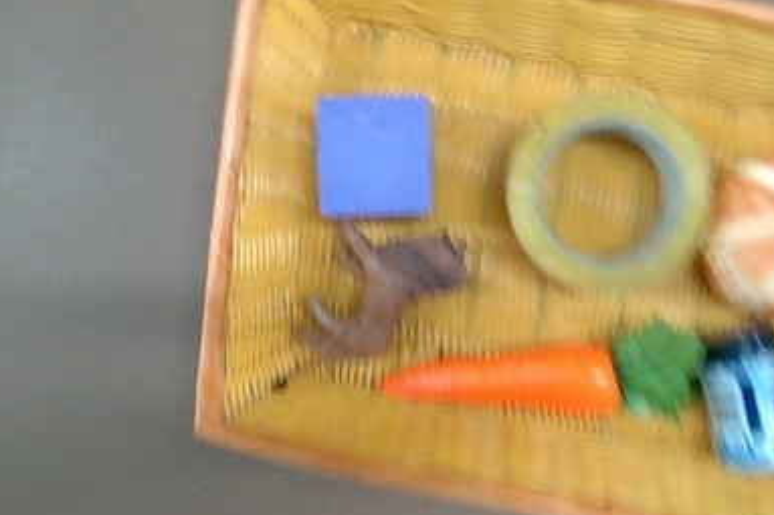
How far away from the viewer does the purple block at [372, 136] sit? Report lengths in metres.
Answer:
0.414 metres
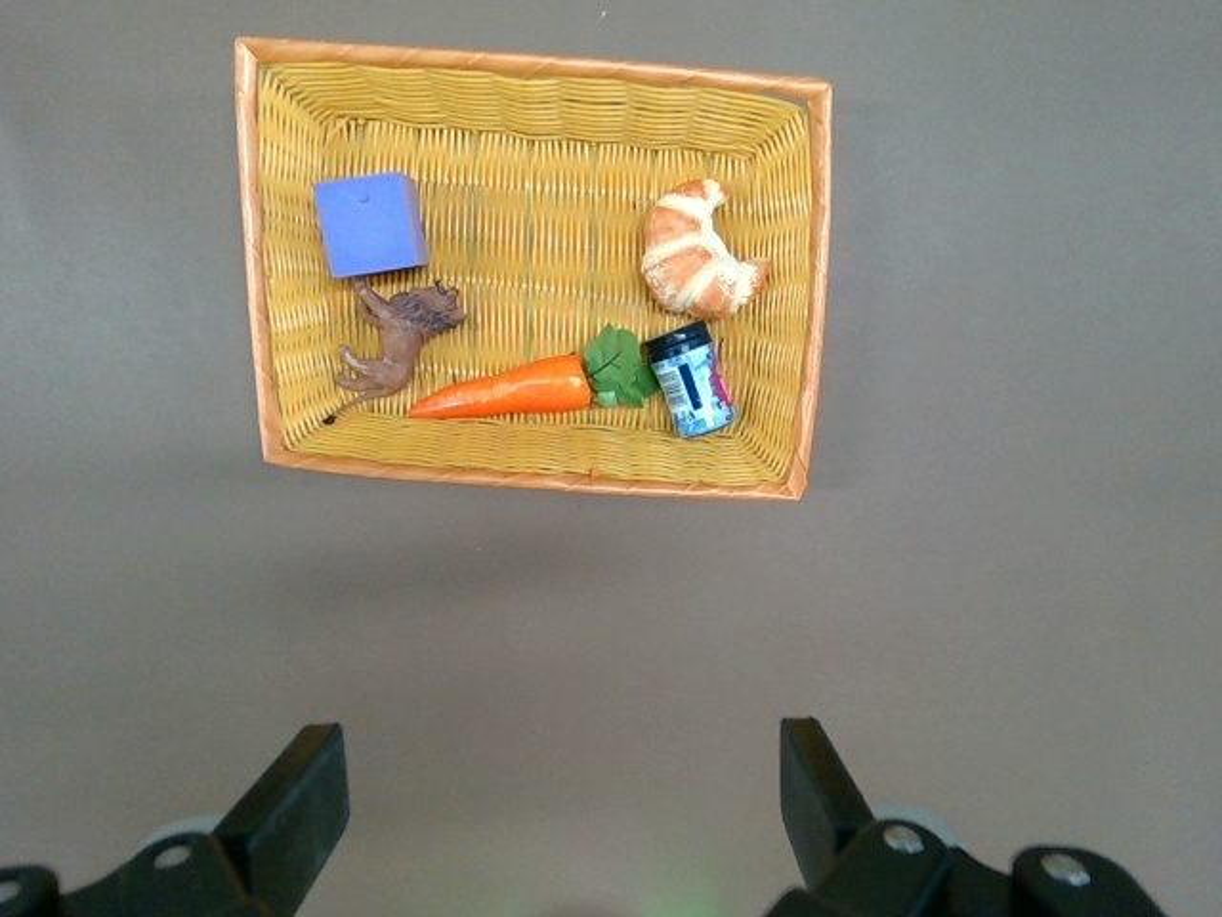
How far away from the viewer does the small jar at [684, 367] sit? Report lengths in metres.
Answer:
0.535 metres
